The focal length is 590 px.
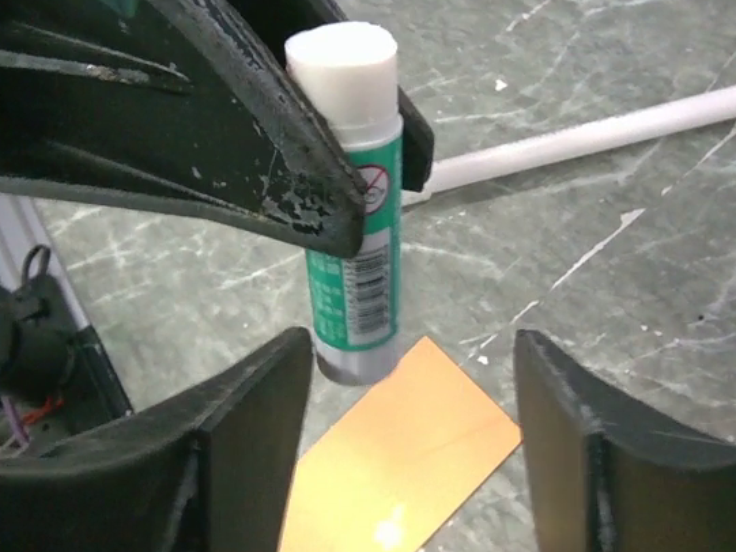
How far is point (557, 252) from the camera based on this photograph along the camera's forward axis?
1.511ft

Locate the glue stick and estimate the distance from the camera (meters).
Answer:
[368, 290], 0.116 meters

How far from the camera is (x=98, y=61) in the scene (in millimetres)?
98

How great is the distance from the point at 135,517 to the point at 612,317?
1.368ft

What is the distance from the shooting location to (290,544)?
0.44 meters

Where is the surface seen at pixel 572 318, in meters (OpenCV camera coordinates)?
(0.156, 0.033, 0.437)

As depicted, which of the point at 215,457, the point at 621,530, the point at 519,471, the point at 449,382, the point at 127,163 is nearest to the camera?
the point at 621,530

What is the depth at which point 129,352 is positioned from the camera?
21.84 inches

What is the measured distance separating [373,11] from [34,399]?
48.7 centimetres

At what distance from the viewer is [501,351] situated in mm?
446

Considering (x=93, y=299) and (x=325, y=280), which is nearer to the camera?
(x=325, y=280)

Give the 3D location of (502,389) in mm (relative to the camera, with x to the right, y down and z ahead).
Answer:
(101, 85, 434)

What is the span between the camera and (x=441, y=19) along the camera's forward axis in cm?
58.9

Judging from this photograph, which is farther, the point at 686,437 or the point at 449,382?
the point at 449,382

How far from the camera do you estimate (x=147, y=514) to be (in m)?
0.07

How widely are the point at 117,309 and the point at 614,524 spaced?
1.884ft

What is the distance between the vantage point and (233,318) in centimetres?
53.3

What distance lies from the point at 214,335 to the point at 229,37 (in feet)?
1.53
